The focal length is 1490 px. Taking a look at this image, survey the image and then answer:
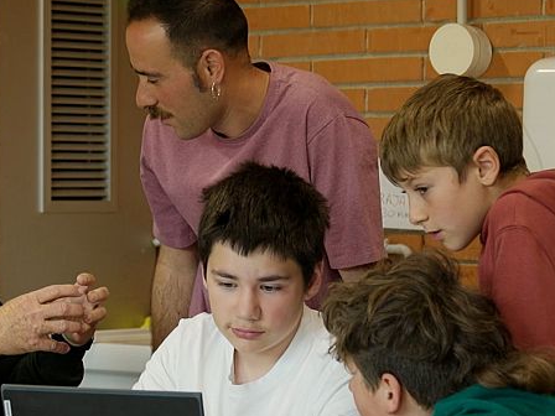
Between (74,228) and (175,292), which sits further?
(74,228)

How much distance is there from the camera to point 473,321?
194 centimetres

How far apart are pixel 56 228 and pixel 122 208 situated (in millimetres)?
257

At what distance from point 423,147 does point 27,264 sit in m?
2.26

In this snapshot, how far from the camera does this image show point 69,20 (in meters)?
4.34

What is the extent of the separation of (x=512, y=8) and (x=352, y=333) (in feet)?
7.50

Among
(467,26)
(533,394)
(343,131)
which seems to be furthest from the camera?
(467,26)

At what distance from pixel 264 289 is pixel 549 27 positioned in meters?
1.98

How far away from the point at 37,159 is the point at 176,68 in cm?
144

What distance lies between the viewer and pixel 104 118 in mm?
4434

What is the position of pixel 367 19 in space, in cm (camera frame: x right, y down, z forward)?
(26, -55, 435)

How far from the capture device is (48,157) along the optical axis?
4261 mm

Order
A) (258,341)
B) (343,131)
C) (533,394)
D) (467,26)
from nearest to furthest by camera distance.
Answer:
1. (533,394)
2. (258,341)
3. (343,131)
4. (467,26)

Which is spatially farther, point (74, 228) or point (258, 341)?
point (74, 228)

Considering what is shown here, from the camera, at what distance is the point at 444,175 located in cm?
220

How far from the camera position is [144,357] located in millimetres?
3749

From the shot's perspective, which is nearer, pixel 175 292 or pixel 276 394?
pixel 276 394

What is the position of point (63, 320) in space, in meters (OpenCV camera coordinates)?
(-0.38, 0.20, 2.65)

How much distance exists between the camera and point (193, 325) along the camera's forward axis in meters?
2.46

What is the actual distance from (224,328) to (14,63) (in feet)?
6.87

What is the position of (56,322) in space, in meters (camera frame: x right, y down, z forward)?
(-0.39, 0.20, 2.63)

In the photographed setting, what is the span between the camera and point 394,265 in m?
2.06

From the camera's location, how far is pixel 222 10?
296 centimetres
